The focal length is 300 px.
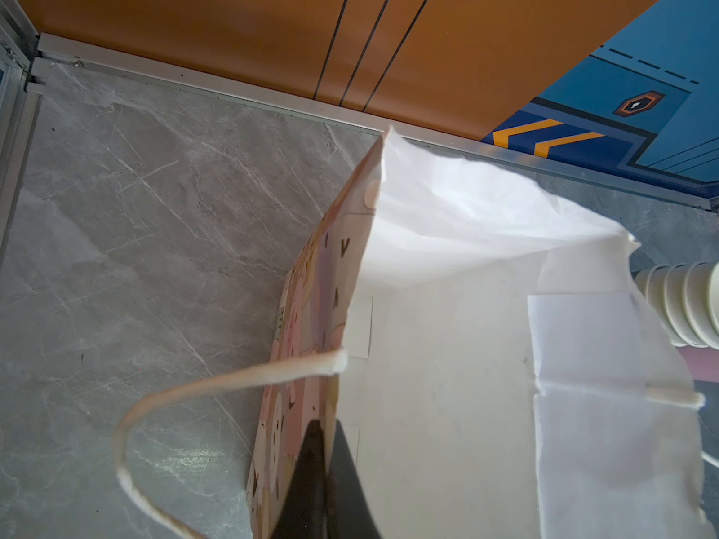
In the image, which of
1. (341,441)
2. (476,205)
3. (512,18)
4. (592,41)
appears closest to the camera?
(341,441)

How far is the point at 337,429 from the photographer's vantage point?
0.09m

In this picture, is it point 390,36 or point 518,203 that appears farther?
point 390,36

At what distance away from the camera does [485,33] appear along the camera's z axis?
32.9 cm

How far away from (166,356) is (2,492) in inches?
6.07

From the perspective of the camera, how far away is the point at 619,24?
32.8 centimetres

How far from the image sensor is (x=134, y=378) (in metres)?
0.27

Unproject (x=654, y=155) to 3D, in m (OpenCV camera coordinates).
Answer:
(0.485, -0.178, 0.558)

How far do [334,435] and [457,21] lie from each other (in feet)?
1.24

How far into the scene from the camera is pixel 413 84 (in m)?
0.39

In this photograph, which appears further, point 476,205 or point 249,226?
point 249,226

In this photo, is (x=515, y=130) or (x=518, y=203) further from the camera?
(x=515, y=130)

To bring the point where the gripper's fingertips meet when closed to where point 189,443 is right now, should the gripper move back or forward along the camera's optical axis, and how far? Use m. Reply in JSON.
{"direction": "forward", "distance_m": 0.184}

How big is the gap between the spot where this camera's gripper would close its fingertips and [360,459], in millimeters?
198

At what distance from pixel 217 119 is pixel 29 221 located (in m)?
0.21

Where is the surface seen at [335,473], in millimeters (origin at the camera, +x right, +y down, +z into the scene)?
(-6, 45, 72)

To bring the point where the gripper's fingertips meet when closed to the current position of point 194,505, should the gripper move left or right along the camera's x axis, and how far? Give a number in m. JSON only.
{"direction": "left", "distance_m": 0.147}

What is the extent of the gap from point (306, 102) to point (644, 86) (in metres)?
0.41

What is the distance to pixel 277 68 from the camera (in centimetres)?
35.8

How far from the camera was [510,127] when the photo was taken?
0.48m

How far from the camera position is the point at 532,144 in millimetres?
521

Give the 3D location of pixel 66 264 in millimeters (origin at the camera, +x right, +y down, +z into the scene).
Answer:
(-281, -4, 260)

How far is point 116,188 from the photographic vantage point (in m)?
0.28

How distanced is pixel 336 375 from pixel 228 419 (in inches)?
10.89

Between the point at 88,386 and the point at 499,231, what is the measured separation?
1.152 ft

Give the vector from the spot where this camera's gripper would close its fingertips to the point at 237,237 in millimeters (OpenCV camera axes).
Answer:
(-127, -82, 227)

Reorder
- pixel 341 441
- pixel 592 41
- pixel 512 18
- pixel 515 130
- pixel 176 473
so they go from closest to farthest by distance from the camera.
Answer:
pixel 341 441 → pixel 176 473 → pixel 512 18 → pixel 592 41 → pixel 515 130
